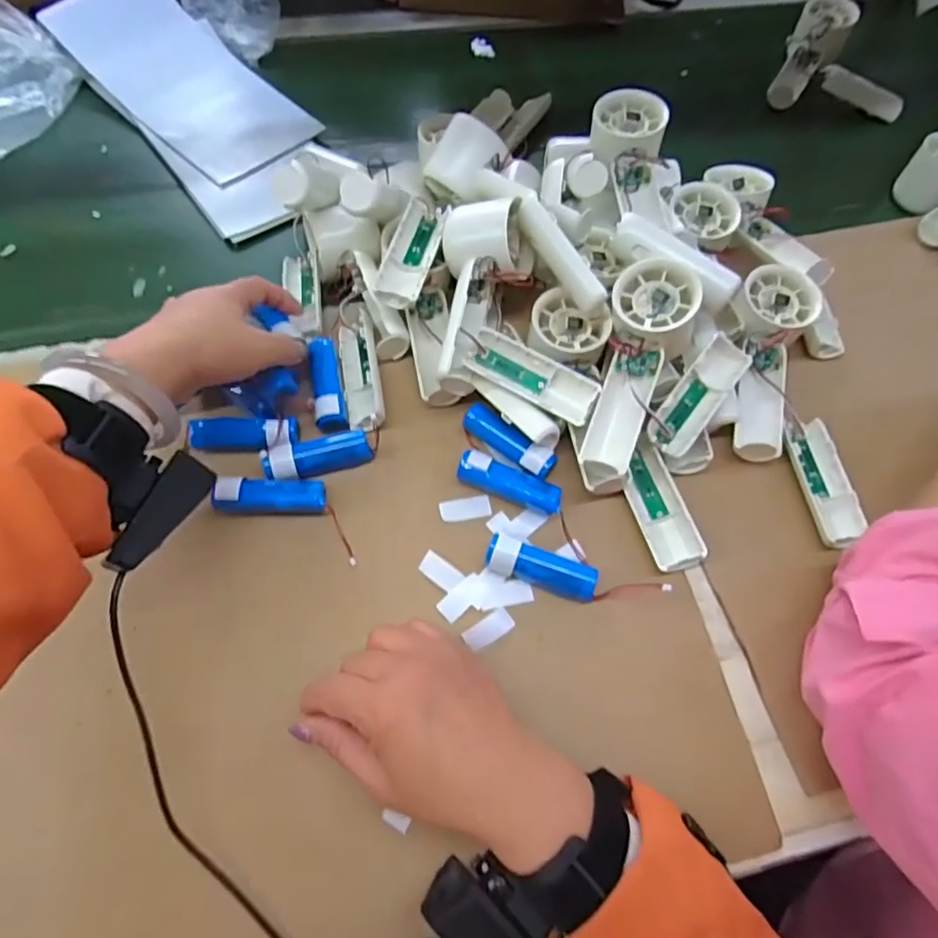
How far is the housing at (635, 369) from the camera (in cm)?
41.3
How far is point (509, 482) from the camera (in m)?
0.41
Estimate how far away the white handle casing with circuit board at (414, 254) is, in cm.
44.3
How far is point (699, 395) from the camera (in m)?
0.41
